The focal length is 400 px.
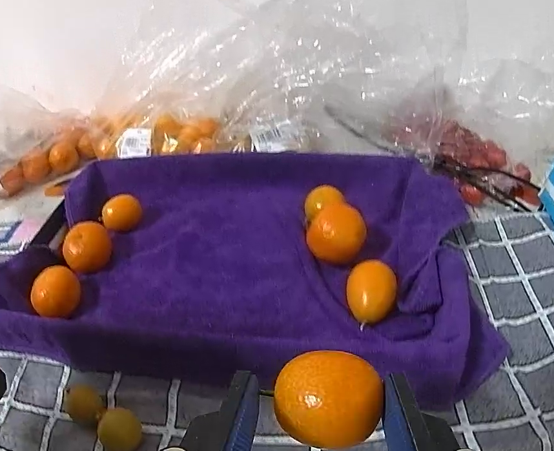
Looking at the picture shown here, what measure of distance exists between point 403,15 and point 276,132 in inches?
6.40

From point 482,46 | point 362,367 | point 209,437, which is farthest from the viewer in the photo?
point 482,46

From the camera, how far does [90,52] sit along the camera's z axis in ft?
1.527

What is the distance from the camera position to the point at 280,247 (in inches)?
11.97

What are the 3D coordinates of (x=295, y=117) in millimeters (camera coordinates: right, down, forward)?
(15, -100, 360)

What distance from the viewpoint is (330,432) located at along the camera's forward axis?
0.097 metres

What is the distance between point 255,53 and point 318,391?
368 mm

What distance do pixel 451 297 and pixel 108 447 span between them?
0.715ft

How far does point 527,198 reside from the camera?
1.119ft

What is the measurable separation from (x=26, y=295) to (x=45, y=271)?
0.090 ft

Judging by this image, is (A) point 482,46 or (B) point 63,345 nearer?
(B) point 63,345

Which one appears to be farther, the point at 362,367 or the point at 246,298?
the point at 246,298

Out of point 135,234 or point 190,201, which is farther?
point 190,201

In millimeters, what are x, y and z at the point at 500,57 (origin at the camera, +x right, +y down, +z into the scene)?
(267, -220, 408)

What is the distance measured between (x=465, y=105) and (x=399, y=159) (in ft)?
0.468

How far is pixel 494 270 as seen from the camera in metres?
0.272

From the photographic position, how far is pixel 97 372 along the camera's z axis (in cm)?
22.9

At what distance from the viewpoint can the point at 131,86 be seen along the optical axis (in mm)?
419

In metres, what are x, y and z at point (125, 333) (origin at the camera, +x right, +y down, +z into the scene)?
(-0.088, 0.059, 0.212)

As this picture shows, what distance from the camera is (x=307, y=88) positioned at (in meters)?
0.348

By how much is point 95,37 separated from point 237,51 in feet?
0.720

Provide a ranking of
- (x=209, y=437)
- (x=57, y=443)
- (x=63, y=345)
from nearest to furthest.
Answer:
(x=209, y=437) → (x=57, y=443) → (x=63, y=345)

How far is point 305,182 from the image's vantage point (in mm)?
355
